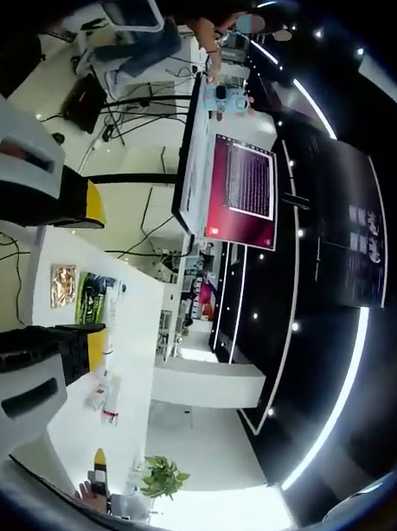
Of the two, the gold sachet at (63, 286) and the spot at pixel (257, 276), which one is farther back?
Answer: The spot at pixel (257, 276).
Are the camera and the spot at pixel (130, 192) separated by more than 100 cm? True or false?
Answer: True.
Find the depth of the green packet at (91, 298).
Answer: Around 31.1 cm.
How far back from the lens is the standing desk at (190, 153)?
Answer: Around 23.9 cm.
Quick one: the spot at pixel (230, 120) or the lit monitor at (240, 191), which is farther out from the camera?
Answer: The spot at pixel (230, 120).
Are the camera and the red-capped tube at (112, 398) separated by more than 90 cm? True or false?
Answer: False.
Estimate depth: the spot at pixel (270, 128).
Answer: Around 314.9 cm.
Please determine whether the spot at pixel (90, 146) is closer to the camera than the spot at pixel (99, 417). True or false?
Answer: False.
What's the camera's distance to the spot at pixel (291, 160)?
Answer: Around 308.5 cm.
